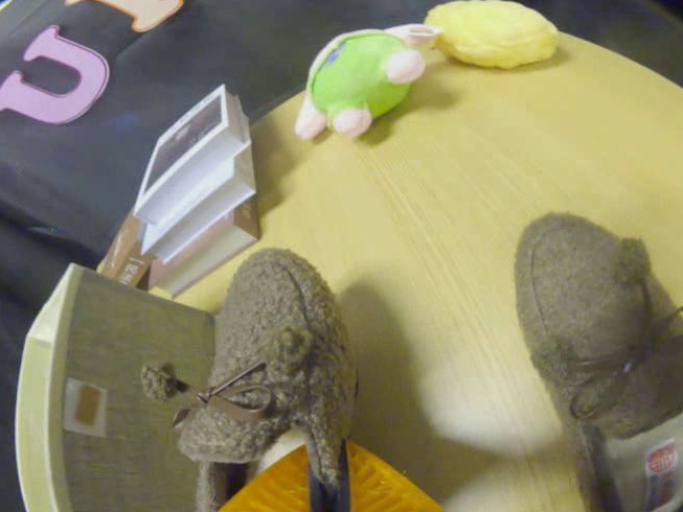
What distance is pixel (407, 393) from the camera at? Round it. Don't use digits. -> Twenty-two centimetres.
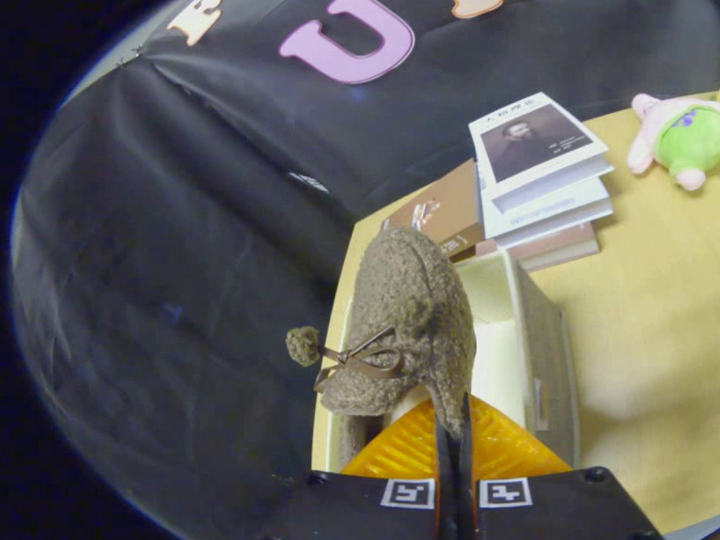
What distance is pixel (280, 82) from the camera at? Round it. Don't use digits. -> Sixty-nine centimetres.
